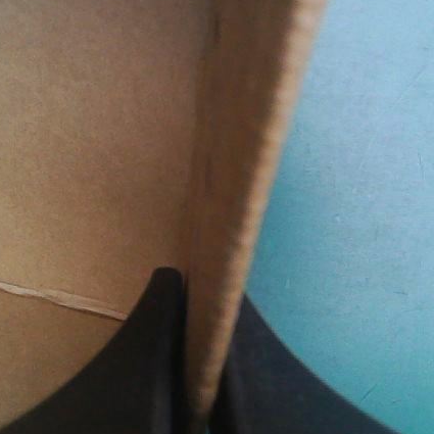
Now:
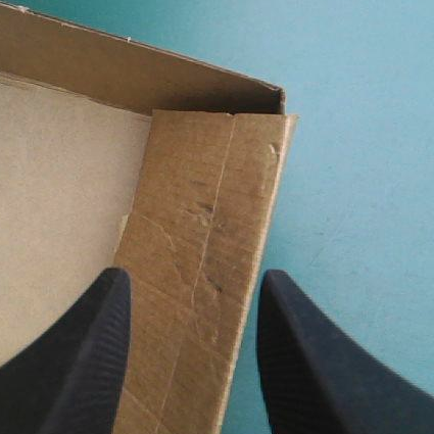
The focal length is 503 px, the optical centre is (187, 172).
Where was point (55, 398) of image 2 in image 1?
on the gripper
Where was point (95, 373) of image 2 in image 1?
on the gripper
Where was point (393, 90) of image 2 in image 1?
out of view
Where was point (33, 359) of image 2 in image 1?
on the gripper
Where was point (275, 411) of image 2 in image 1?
on the gripper
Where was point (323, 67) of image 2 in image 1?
out of view
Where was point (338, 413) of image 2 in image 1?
on the gripper
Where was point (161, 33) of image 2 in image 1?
out of view
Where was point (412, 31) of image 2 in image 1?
out of view
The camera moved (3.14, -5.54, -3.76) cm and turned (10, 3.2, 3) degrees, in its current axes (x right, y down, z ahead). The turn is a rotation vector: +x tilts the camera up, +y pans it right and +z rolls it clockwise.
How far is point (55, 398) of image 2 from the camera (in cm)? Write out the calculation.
Same point in image 1: it moves with the camera, so can't triangulate
Depth by eye ~ 6.8 cm
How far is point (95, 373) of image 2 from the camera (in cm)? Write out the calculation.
Same point in image 1: it moves with the camera, so can't triangulate
Depth by eye ~ 8.5 cm
